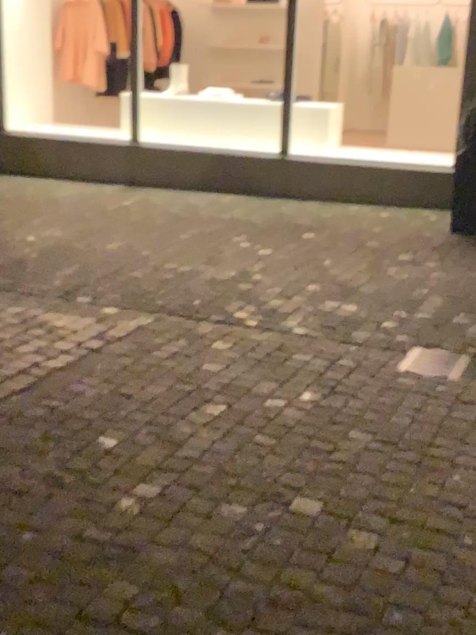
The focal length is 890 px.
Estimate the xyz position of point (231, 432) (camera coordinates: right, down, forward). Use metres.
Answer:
(-0.02, 0.43, 3.34)

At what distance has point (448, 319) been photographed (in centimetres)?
478

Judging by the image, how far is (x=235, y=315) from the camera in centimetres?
477

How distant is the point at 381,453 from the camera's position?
10.4 ft

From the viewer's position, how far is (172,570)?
2.46m

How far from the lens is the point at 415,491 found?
115 inches

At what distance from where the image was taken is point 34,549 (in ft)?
8.35

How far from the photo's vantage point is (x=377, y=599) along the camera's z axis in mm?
2347

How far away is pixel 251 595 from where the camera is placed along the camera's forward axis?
2357 millimetres

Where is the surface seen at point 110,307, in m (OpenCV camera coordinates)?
(-0.69, -0.06, 4.85)

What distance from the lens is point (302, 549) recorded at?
2562 millimetres

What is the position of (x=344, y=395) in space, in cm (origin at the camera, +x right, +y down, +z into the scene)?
(44, 32, 373)
